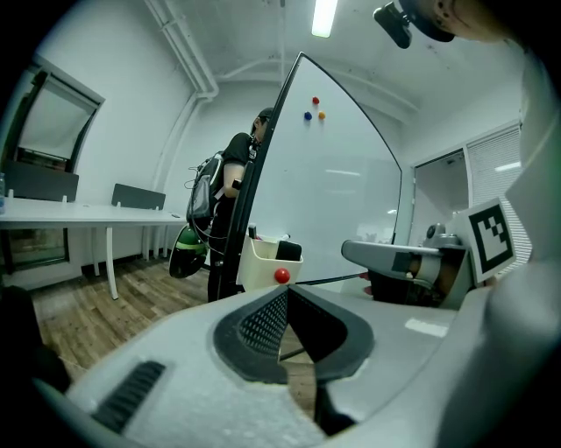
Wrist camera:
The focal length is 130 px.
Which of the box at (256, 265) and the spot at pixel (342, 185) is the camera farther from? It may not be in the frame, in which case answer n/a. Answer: the spot at pixel (342, 185)
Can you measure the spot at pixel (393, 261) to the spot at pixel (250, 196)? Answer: 29.4 cm
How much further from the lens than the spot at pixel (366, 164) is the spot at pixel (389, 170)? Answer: 18.0 cm
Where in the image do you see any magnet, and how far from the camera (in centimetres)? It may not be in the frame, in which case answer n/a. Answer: (280, 276), 24.3 cm
